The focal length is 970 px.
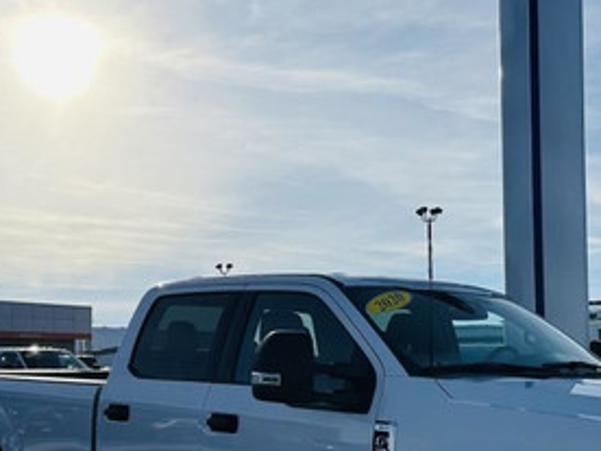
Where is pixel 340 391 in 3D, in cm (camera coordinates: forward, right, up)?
(432, 18, -74)

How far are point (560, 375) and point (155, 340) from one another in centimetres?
250

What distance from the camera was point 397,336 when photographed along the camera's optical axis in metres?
4.52

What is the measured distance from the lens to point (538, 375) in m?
4.35

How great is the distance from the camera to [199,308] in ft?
18.5

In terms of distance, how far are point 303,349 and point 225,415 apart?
90cm

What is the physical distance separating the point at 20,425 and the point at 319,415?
9.54ft

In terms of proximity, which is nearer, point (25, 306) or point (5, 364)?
point (5, 364)

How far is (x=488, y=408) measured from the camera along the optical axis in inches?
149

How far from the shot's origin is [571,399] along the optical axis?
3.68 metres

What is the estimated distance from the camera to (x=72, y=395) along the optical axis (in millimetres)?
6193

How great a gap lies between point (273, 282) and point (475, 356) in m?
1.25

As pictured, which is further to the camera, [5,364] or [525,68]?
[5,364]

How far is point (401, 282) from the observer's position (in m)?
5.11

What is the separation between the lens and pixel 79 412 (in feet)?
19.9

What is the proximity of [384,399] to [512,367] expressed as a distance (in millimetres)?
673

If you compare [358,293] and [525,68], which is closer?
[358,293]

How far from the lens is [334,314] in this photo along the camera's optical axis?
4777mm

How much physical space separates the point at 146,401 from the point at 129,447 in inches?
11.6

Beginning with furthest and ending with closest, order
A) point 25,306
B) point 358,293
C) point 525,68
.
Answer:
point 25,306 → point 525,68 → point 358,293

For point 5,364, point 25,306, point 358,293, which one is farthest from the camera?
point 25,306

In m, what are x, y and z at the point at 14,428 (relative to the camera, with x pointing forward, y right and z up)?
(6.67, -1.88, -1.35)

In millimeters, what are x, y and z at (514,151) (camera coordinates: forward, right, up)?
(11622, 2589, 897)
